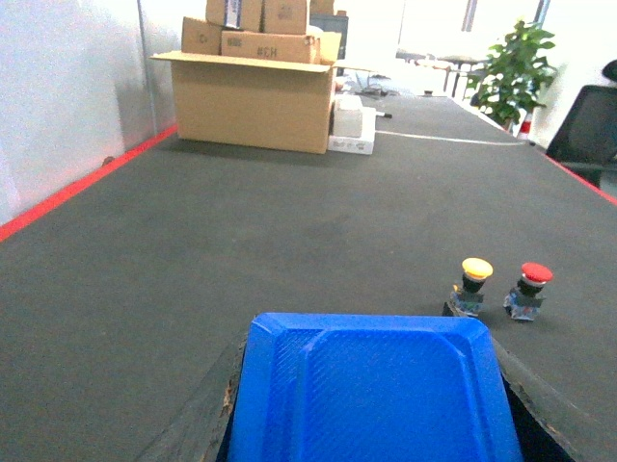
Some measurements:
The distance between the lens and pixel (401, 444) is 0.07 metres.
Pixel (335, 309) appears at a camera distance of 0.55 metres.
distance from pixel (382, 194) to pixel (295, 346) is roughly 0.89 metres
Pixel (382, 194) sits 0.94 metres from the camera.
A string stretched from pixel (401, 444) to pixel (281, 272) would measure 0.56 metres.
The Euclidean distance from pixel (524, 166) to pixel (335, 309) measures 0.99 metres.
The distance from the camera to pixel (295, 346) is 0.07 metres.
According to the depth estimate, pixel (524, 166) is 1.23 metres from the camera.
